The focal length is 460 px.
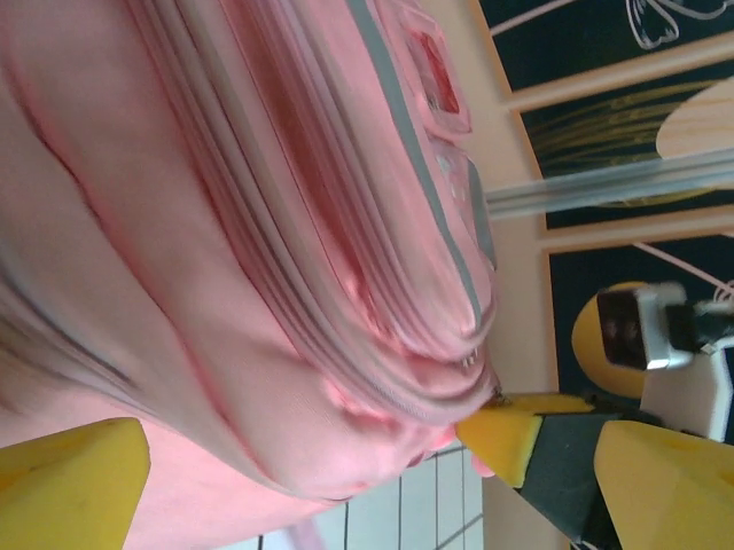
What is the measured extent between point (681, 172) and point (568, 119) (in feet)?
0.793

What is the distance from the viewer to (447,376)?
16.6cm

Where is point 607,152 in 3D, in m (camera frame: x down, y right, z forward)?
(-0.191, 0.371, 0.688)

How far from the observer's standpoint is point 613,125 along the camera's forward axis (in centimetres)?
62.1

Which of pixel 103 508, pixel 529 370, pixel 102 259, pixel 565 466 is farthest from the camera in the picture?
pixel 529 370

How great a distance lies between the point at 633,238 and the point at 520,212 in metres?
0.186

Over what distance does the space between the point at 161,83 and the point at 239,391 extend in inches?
3.50

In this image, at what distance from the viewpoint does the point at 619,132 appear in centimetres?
63.5

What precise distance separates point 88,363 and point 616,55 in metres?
0.584

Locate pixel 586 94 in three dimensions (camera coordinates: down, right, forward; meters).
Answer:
(-0.229, 0.277, 0.563)

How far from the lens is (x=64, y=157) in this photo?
0.394 feet

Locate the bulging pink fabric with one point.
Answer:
[264, 287]

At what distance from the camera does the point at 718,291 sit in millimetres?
659

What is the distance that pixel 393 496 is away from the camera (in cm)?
42.6

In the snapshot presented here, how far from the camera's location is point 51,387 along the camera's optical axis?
0.389 ft

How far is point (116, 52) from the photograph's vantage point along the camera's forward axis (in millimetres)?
125

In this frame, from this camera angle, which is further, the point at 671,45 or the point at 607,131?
the point at 607,131

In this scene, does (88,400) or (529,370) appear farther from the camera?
(529,370)
